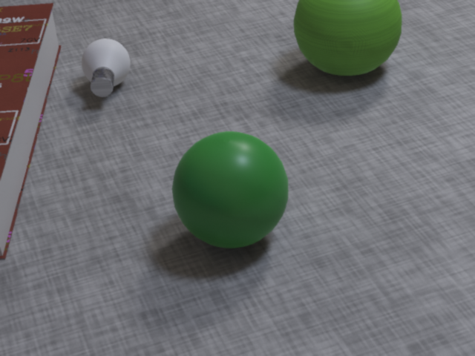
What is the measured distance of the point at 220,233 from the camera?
448 mm

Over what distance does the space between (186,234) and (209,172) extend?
56mm

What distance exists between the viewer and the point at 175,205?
1.513 ft

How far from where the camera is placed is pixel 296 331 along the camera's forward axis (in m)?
0.425

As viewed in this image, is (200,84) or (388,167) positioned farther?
(200,84)

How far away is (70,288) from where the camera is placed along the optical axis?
1.504 feet

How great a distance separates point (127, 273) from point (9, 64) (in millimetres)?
185

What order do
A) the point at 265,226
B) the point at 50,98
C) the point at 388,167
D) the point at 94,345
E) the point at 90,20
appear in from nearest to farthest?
the point at 94,345 < the point at 265,226 < the point at 388,167 < the point at 50,98 < the point at 90,20

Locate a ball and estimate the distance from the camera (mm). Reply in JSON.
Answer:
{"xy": [230, 189], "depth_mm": 440}

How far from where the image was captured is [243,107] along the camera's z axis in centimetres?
58.7

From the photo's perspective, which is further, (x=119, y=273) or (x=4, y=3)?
(x=4, y=3)

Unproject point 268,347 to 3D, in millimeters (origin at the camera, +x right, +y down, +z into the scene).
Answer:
(13, 74, 418)

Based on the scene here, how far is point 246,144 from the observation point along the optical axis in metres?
0.451

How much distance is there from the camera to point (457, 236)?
47.3cm

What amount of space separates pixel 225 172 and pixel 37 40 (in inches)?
8.72

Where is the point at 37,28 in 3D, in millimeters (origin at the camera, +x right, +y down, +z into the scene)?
(-129, -97, 621)

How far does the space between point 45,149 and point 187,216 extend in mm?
145

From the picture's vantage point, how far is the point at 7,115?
1.744 ft
